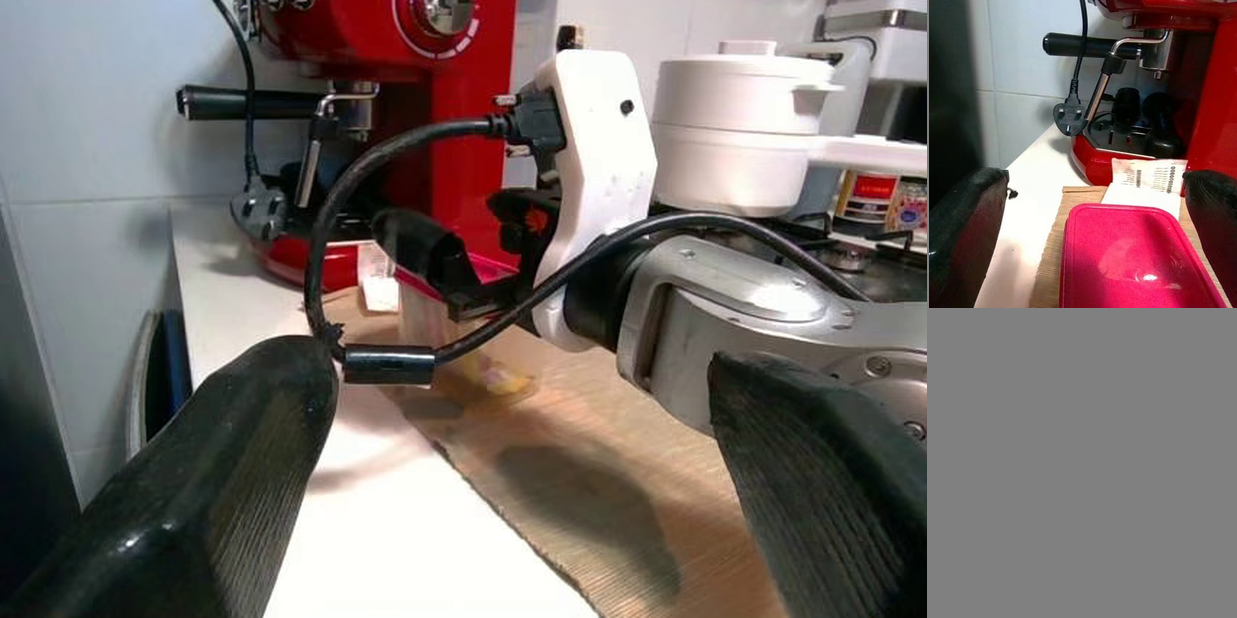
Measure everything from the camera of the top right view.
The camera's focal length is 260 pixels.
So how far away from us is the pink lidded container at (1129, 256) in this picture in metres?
0.115 meters
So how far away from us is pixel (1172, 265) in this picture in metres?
0.112 meters
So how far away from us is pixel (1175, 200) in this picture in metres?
0.241 meters
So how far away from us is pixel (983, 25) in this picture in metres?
0.433 meters
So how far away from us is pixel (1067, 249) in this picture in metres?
0.119 meters
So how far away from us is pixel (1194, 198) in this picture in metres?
0.095 meters
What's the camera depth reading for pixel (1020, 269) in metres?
0.178 meters
